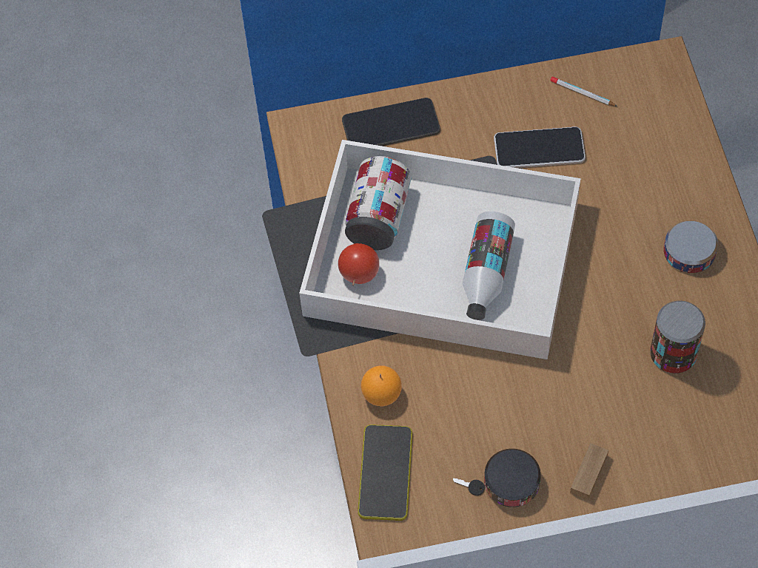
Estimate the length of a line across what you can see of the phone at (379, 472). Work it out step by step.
Physical span: about 7.4 cm
Edges: (361, 471), (409, 474)
Apparent span = sqrt((409 - 361)^2 + (474 - 471)^2) = 48 px
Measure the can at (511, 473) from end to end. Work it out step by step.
Physical span: about 8.8 cm
Edges: (508, 505), (515, 449)
Apparent span = sqrt((515 - 508)^2 + (505 - 449)^2) = 56 px
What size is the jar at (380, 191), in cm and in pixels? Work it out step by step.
Physical span: about 14.8 cm
Edges: (366, 245), (389, 158)
Apparent span = sqrt((389 - 366)^2 + (245 - 158)^2) = 90 px
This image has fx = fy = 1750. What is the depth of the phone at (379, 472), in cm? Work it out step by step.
Depth = focal length * physical span / apparent span = 1750 * 7.4 / 48 = 269.8 cm
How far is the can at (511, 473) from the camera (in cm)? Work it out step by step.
Depth = focal length * physical span / apparent span = 1750 * 8.8 / 56 = 275.0 cm
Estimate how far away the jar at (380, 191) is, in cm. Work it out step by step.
Depth = focal length * physical span / apparent span = 1750 * 14.8 / 90 = 287.8 cm
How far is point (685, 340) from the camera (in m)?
2.67
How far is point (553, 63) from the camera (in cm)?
307.5
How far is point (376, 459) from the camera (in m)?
2.70
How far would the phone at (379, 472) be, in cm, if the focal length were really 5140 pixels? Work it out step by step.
Depth = focal length * physical span / apparent span = 5140 * 7.4 / 48 = 792.4 cm
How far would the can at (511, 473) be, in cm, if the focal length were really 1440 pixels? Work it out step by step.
Depth = focal length * physical span / apparent span = 1440 * 8.8 / 56 = 226.3 cm
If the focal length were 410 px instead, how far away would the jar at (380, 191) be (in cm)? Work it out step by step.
Depth = focal length * physical span / apparent span = 410 * 14.8 / 90 = 67.4 cm
